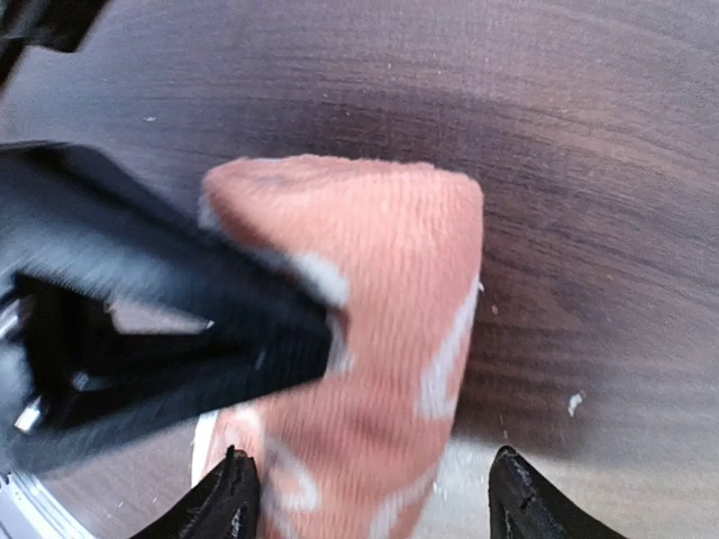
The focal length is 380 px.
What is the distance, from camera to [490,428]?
11.0 cm

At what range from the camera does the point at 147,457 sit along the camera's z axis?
6.43 inches

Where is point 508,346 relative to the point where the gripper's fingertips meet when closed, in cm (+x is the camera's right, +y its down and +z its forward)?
(4.1, -3.1, 1.5)

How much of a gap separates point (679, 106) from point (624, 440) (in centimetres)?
11.0

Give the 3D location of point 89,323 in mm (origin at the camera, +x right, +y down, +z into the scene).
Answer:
(-71, 14, 79)

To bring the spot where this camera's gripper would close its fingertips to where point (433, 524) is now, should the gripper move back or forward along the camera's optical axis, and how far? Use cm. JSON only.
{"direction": "forward", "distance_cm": 2.7}

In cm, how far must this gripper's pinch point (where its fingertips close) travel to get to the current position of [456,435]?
3.6

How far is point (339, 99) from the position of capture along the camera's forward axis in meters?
0.12

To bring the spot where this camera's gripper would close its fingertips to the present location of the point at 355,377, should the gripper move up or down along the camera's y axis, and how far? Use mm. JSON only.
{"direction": "up", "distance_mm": 33}

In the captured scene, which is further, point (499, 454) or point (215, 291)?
point (499, 454)

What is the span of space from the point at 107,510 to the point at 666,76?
38.1 cm

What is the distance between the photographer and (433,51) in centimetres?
10.6

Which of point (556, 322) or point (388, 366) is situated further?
point (556, 322)

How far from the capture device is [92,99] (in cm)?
15.6

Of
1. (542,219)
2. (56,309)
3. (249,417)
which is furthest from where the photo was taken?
(542,219)

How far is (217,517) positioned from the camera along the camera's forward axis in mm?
67

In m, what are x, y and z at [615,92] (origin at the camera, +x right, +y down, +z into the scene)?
(0.076, -0.053, 0.090)

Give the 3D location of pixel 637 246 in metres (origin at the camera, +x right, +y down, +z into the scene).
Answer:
(0.081, -0.006, 0.093)

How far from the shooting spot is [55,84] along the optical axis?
0.17 meters

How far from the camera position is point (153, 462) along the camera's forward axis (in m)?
0.16

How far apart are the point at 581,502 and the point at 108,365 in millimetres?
154

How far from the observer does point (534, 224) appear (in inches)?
4.03

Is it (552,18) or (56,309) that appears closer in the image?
(56,309)

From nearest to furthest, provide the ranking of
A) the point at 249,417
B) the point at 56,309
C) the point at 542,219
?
the point at 56,309 → the point at 249,417 → the point at 542,219

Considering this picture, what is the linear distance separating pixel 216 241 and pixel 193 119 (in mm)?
87

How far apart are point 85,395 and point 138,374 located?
1.4 cm

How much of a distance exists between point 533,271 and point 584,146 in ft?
0.13
